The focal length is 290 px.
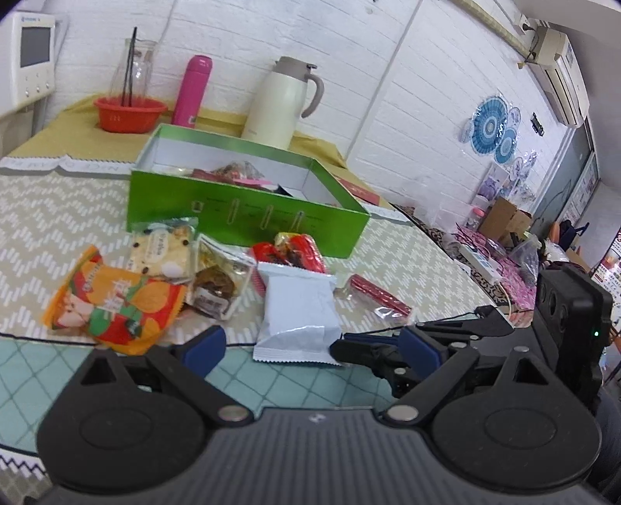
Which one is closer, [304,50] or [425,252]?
[425,252]

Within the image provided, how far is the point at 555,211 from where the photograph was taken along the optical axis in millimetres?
2105

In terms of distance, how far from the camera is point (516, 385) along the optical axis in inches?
2.37

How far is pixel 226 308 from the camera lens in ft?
0.680

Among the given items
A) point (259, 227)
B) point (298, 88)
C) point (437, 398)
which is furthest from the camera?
point (298, 88)

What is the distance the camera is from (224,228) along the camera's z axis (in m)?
0.290

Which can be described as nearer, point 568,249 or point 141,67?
point 141,67

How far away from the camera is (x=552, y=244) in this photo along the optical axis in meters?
1.539

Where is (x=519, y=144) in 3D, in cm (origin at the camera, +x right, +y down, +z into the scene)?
(115.2, -65.4, 128.8)

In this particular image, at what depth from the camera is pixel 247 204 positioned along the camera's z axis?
11.10 inches

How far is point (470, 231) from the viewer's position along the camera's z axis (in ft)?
4.511

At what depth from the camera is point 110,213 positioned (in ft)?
0.843

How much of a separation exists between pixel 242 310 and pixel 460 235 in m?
1.137

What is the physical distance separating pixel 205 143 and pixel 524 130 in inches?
66.24

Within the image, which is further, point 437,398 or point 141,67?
point 141,67

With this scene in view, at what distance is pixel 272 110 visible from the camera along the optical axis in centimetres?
63.3

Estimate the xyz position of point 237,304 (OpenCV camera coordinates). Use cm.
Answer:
(-6.7, 3.8, 22.8)

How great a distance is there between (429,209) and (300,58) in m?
0.671

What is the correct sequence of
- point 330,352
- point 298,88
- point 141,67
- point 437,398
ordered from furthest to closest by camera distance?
point 298,88 > point 141,67 > point 330,352 > point 437,398

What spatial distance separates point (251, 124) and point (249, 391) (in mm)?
655

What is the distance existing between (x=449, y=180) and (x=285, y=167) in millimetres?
1010

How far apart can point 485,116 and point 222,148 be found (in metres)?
1.219

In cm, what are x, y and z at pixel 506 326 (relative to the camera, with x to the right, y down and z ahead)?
(15.4, 5.6, 19.9)
